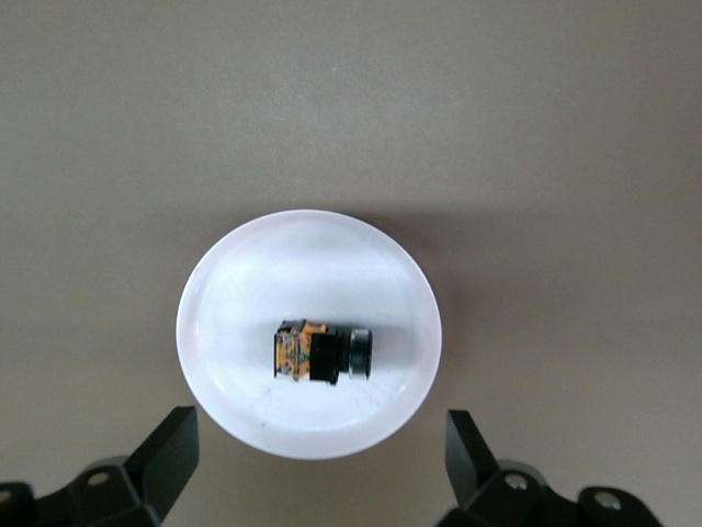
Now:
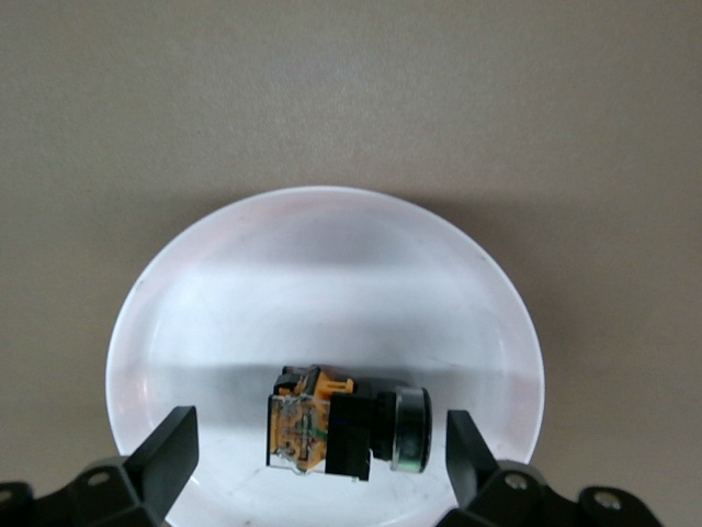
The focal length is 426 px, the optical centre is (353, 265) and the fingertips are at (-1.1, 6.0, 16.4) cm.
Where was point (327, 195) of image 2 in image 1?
[306, 214]
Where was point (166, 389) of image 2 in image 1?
[210, 337]
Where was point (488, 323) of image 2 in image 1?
[408, 289]
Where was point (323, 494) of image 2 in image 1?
[309, 404]
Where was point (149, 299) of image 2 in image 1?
[199, 280]
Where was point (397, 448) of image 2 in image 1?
[351, 363]
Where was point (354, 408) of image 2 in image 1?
[326, 341]
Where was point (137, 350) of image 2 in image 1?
[193, 313]
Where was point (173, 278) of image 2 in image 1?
[214, 267]
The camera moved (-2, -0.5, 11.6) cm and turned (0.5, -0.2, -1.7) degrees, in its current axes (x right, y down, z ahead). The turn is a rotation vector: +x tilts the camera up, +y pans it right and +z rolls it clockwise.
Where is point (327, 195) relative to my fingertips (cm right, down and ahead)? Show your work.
Same point in image 1: (306, 214)
Lens distortion: small
Without the rotation = (306, 214) rotated by (-0.5, 0.2, 1.7) degrees = (309, 216)
Disparity in y = 216 - 195 = 21 px
Pixels from centre = 216 - 265 = -49 px
Depth = (focal length * move down - pixels from centre * move ahead) / disparity = (426 * (-0.5) - (-49) * 11.6) / 21 = (-213 - (-568.4)) / 21 = 355.4 / 21 = 16.9 cm
Right of the camera = (x - centre x) * depth / focal length = (327 - 353) * 16.9 / 426 = -1.0 cm
Down from the camera = (y - centre y) * depth / focal length = (195 - 265) * 16.9 / 426 = -2.8 cm
From the fingertips = (right, down, depth) - fingertips = (-1.0, -2.8, 16.9) - (-1.1, 6.0, 16.4) = (0.1, -8.8, 0.5) cm
Between the fingers? no
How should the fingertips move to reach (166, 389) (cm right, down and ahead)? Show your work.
Same point in image 1: (210, 337)
Lens distortion: small
Without the rotation = (210, 337) rotated by (-0.5, 0.2, 1.7) degrees = (209, 336)
Disparity in y = 336 - 389 = -53 px
Pixels from centre = 336 - 265 = 71 px
Depth = (focal length * move down - pixels from centre * move ahead) / disparity = (426 * (-0.5) - 71 * 11.6) / (-53) = (-213 - 823.6) / (-53) = -1036.6 / (-53) = 19.6 cm
Right of the camera = (x - centre x) * depth / focal length = (166 - 353) * 19.6 / 426 = -8.6 cm
Down from the camera = (y - centre y) * depth / focal length = (389 - 265) * 19.6 / 426 = 5.7 cm
From the fingertips = (right, down, depth) - fingertips = (-8.6, 5.7, 19.6) - (-1.1, 6.0, 16.4) = (-7.5, -0.3, 3.2) cm
Between the fingers? no
